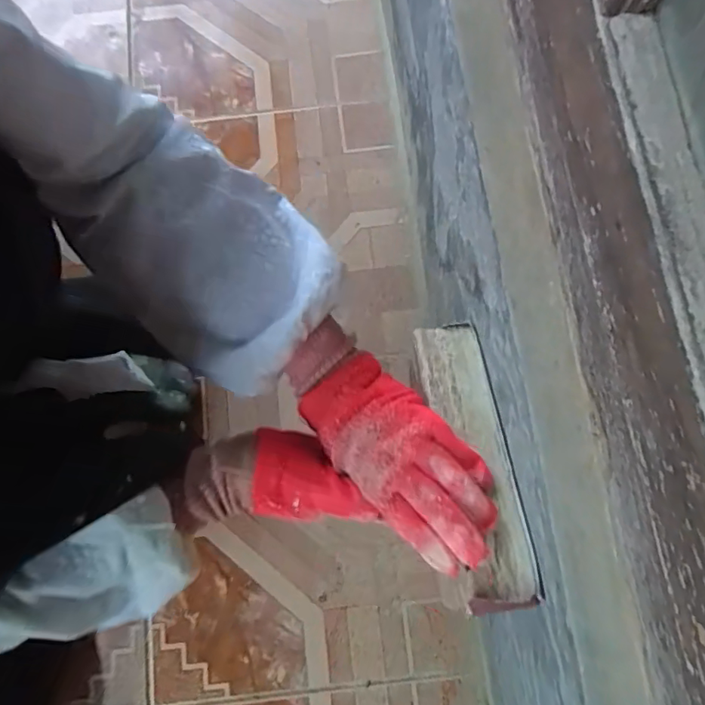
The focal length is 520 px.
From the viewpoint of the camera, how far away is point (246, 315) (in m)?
0.356

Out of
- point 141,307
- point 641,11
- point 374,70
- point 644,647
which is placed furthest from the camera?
point 374,70

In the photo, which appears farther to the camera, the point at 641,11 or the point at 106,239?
the point at 106,239

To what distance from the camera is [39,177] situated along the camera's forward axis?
0.267 meters

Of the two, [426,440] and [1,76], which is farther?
[426,440]

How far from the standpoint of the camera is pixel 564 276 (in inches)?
11.36

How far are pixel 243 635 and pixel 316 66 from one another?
24.08 inches

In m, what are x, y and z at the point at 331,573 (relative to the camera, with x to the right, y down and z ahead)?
(-0.020, 0.209, 0.487)

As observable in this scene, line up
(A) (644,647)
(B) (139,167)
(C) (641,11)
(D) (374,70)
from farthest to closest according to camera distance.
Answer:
(D) (374,70) > (B) (139,167) > (A) (644,647) > (C) (641,11)

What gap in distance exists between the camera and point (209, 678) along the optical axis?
0.468 m

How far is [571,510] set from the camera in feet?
0.904

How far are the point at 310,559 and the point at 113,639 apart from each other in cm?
19.6

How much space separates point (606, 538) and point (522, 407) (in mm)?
80

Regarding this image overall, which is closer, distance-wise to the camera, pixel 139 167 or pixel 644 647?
pixel 644 647

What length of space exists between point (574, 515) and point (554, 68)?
23.4 cm

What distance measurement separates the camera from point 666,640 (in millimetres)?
231

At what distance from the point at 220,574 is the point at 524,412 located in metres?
0.341

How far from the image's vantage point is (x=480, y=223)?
0.339 meters

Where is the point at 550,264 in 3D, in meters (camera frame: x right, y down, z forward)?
(0.116, -0.051, 0.301)

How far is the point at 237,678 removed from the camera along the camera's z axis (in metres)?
0.467

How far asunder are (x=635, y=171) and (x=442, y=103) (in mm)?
222

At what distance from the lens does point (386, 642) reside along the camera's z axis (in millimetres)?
474

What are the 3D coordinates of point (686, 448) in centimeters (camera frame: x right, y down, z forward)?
(12.8, 3.7, 19.8)
